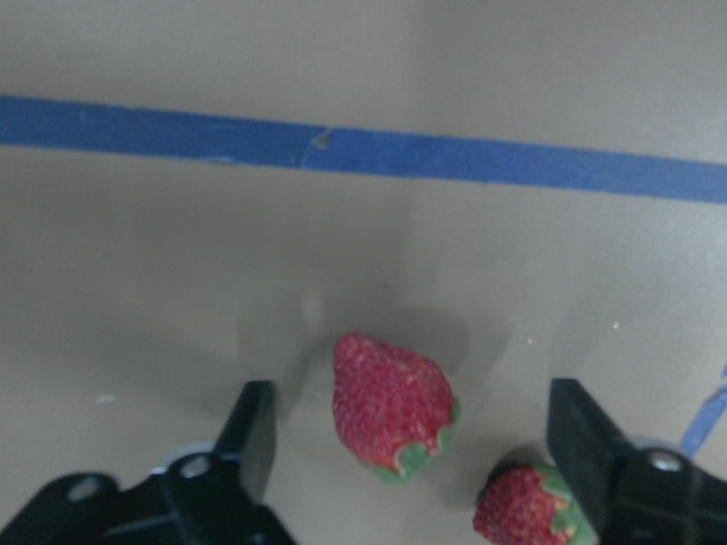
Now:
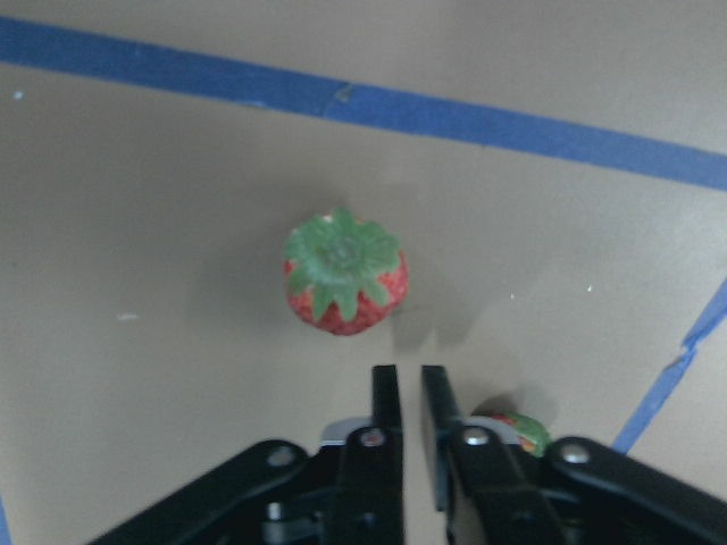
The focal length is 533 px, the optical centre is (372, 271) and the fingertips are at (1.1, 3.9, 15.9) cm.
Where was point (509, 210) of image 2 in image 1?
[519, 250]
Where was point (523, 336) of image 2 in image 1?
[545, 381]
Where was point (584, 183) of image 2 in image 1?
[601, 214]
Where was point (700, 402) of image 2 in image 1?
out of view
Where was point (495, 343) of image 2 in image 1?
[516, 391]
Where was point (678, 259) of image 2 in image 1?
[713, 286]
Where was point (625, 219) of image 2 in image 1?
[650, 249]
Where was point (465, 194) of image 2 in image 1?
[468, 237]
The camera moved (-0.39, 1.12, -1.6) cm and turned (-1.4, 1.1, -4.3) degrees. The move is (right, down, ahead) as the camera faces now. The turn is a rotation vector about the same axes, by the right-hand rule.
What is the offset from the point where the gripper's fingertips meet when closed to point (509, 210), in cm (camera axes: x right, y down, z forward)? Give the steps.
In image 1: (519, 250)
Lens distortion: small
Corrected for the turn = (519, 250) rotated by (1.4, -1.1, 4.3) degrees = (510, 248)
Parallax in y = 248 − 210 = 38 px
Pixels from centre = 248 − 271 = -23 px
Depth = (focal length × move down − pixels from centre × move ahead) ÷ parallax = (533 × 1.12 − (-23) × (-1.6)) ÷ 38 = (596.96 − 36.8) ÷ 38 = 560.16 ÷ 38 = 14.7 cm
Right of the camera = (x − centre x) × depth ÷ focal length = (509 − 372) × 14.7 ÷ 533 = 3.8 cm
Down from the camera = (y − centre y) × depth ÷ focal length = (210 − 271) × 14.7 ÷ 533 = -1.7 cm
From the fingertips = (right, down, depth) − fingertips = (3.8, -1.7, 14.7) − (1.1, 3.9, 15.9) = (2.7, -5.6, -1.2) cm
Would the fingertips close on that exact spot? no
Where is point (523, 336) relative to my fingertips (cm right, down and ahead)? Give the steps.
In image 1: (545, 381)
Lens distortion: small
Corrected for the turn = (545, 381) rotated by (1.4, -1.1, 4.3) degrees = (525, 379)
Parallax in y = 379 − 336 = 43 px
Pixels from centre = 379 − 271 = 108 px
Depth = (focal length × move down − pixels from centre × move ahead) ÷ parallax = (533 × 1.12 − 108 × (-1.6)) ÷ 43 = (596.96 − (-172.8)) ÷ 43 = 769.76 ÷ 43 = 17.9 cm
Right of the camera = (x − centre x) × depth ÷ focal length = (523 − 372) × 17.9 ÷ 533 = 5.1 cm
Down from the camera = (y − centre y) × depth ÷ focal length = (336 − 271) × 17.9 ÷ 533 = 2.2 cm
From the fingertips = (right, down, depth) − fingertips = (5.1, 2.2, 17.9) − (1.1, 3.9, 15.9) = (4.0, -1.7, 2.0) cm
Would the fingertips close on that exact spot? no
